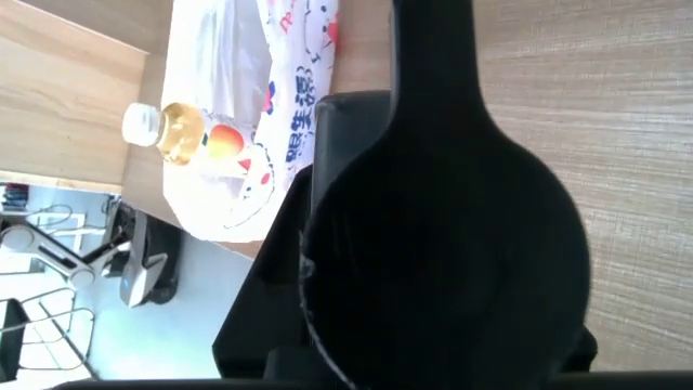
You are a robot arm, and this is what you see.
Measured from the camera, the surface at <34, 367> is 2533 mm away.
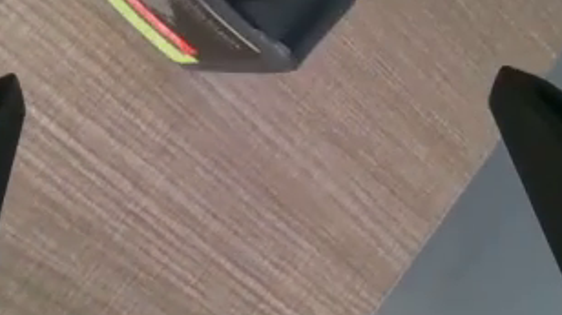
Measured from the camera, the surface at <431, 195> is 263 mm away.
